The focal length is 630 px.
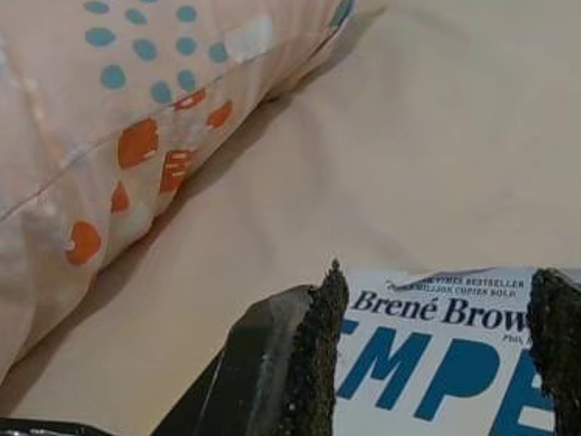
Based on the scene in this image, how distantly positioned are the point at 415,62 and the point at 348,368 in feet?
1.080

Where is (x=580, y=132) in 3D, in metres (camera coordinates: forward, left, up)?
(0.392, -0.188, 0.056)

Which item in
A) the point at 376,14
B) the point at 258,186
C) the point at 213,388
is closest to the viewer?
the point at 213,388

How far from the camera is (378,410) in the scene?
26.4cm

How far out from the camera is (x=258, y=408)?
0.067 meters

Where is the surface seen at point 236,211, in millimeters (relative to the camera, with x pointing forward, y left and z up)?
(425, 34, 4)

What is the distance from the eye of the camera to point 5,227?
0.313 m

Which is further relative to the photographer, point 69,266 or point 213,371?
point 69,266

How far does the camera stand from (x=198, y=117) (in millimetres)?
415

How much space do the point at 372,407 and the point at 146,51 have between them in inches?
9.69

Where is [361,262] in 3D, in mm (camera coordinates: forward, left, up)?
(348, -39, -25)

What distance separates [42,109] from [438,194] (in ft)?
0.728

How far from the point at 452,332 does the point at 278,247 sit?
0.431 feet

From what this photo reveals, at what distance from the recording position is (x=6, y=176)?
317 mm

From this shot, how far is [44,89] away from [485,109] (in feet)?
0.934

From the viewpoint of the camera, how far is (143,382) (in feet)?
1.060

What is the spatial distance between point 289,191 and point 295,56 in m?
0.136

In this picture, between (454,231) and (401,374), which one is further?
(454,231)

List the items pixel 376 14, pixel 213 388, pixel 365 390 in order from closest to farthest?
pixel 213 388 → pixel 365 390 → pixel 376 14

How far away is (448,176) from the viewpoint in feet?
1.287

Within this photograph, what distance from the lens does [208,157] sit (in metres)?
0.463

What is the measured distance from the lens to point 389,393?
26.9cm

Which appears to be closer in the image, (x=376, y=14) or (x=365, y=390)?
(x=365, y=390)
